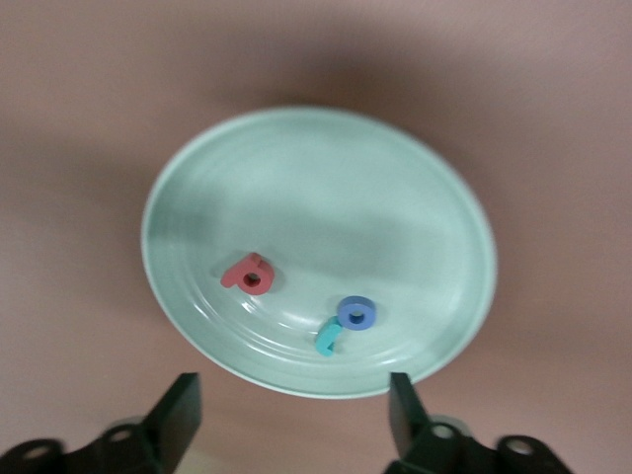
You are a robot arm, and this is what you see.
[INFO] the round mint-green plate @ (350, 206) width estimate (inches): 8
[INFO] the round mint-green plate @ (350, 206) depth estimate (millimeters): 217
